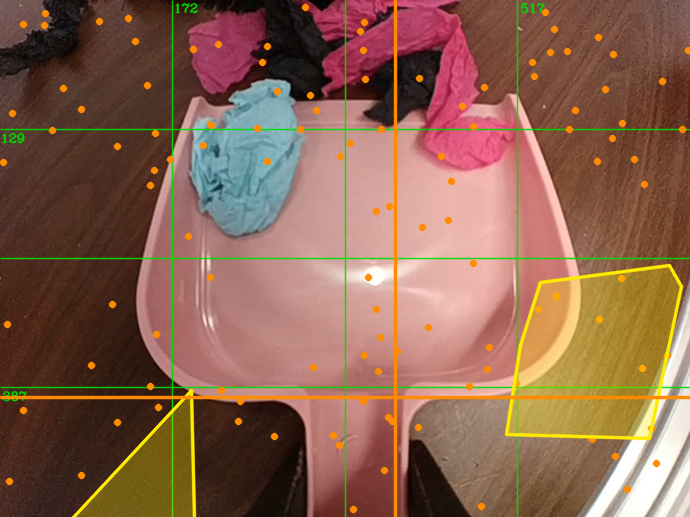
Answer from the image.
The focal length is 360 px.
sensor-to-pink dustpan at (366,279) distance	12.8 cm
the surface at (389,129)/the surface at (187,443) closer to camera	The surface at (187,443)
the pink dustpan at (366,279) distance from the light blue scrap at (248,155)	6.1 cm
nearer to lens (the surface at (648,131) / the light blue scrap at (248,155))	The light blue scrap at (248,155)
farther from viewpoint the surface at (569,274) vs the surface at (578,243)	The surface at (578,243)
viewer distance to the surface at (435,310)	12.5 cm
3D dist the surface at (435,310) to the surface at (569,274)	4.8 cm
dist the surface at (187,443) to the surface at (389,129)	14.8 cm
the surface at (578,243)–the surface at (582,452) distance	8.9 cm
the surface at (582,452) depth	11.7 cm
